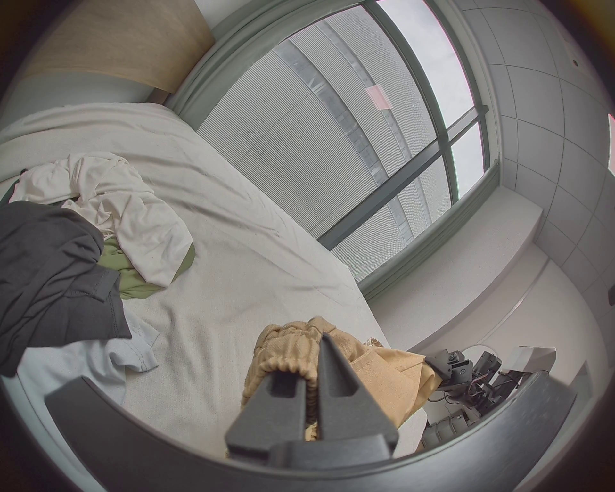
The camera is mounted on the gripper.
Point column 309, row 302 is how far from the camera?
55.8 centimeters.
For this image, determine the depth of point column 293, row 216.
135.8 centimeters.
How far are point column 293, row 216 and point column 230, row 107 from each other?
91.8 centimeters.
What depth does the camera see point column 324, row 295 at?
71.1 centimeters.
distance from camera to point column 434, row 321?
142.4 centimeters.
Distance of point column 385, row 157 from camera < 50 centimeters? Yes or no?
No.
